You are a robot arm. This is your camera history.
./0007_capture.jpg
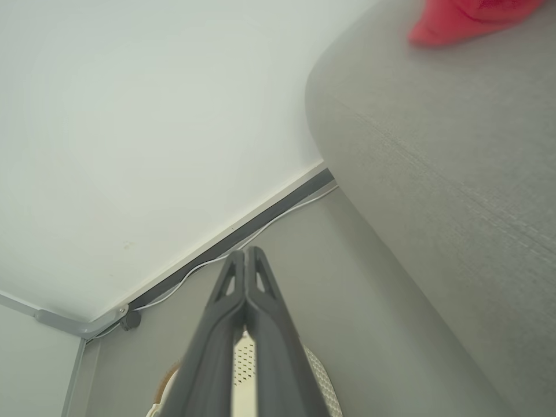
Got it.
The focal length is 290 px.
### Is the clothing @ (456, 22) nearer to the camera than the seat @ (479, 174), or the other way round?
seat

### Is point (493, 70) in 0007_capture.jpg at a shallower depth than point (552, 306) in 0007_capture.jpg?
No

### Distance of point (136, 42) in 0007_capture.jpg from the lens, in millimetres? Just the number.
518

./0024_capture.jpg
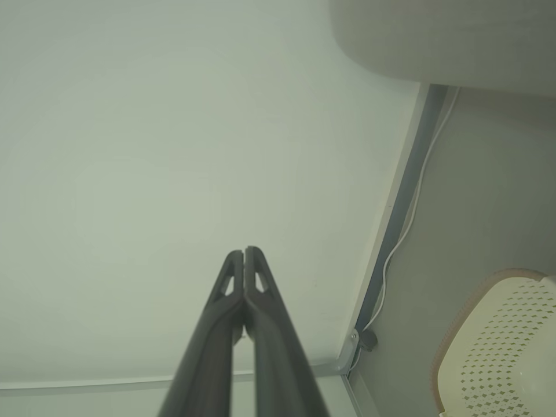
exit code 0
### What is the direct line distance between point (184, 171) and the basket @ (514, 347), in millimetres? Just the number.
692

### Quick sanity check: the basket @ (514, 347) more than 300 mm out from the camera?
Yes

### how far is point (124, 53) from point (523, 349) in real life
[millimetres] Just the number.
863

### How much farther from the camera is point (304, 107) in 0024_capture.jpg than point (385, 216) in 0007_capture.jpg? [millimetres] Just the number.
321

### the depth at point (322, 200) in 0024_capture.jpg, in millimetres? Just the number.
761

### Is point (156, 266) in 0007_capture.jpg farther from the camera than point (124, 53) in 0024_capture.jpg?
Yes

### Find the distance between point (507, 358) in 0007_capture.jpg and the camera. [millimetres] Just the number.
207

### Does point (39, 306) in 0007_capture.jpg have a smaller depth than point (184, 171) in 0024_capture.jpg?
No

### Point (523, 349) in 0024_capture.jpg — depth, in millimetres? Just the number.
472

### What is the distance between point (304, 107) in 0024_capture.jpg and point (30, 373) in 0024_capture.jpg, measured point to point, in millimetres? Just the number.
1147

